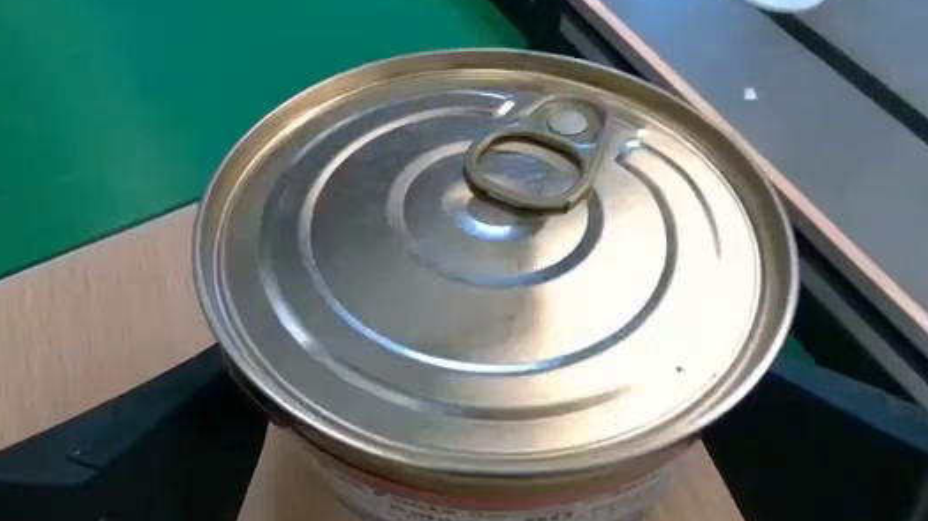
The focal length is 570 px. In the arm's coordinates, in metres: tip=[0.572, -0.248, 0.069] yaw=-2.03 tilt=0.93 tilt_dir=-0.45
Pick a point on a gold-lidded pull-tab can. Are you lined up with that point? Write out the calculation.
Gold-lidded pull-tab can: at (499, 267)
Where the gripper would land if lowered straight down: (478, 348)
Gap right in the image ≈ 0.001 m
Gap up in the image ≈ 0.000 m
Image right, in the arm's axes = (cos(yaw), sin(yaw)) = (cos(-2.03), sin(-2.03)) = (-0.443, -0.896)
Image up, in the arm's axes = (-sin(yaw), cos(yaw)) = (0.896, -0.443)
Move = gap right × image right + gap up × image up = 0.001 × (-0.443, -0.896) + 0.000 × (0.896, -0.443) = (0.000, -0.001) m
New position = tip + move = (0.572, -0.248) + (0.000, -0.001) = (0.572, -0.249) m
Length of the move = √(0.000² + (-0.001)²) = 0.001 m
Lined up (within 0.02 m)? 0.001 < 0.02, so yes
